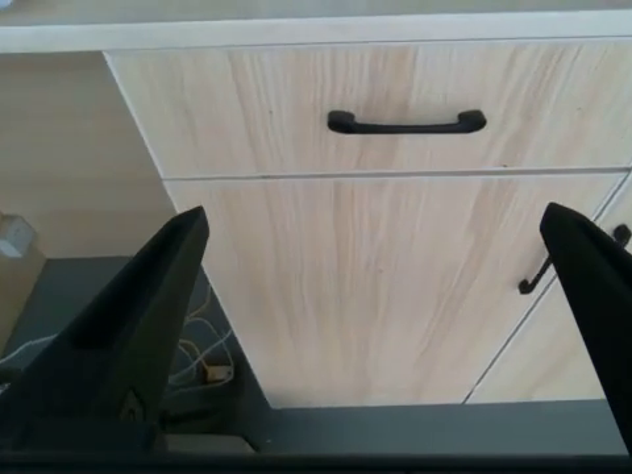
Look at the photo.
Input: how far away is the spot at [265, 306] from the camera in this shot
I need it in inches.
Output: Approximately 27.3 inches
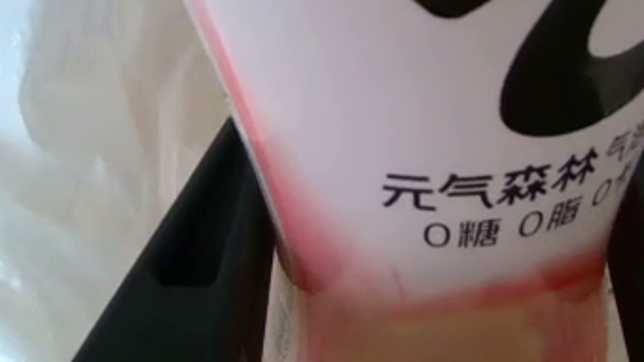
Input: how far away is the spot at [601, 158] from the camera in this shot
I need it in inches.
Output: Approximately 2.6 inches
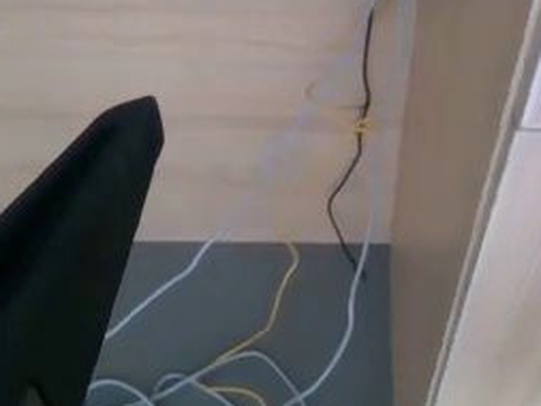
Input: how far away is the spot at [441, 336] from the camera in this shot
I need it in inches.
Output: Approximately 25.7 inches
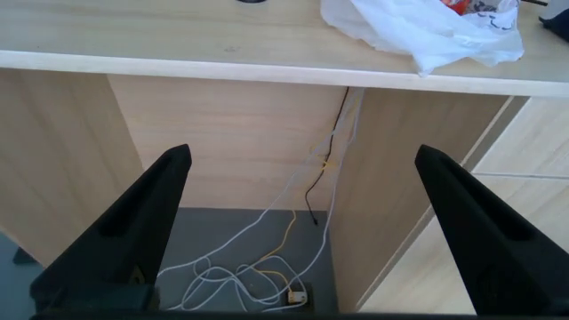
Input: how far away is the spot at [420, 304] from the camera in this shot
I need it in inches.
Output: Approximately 33.8 inches
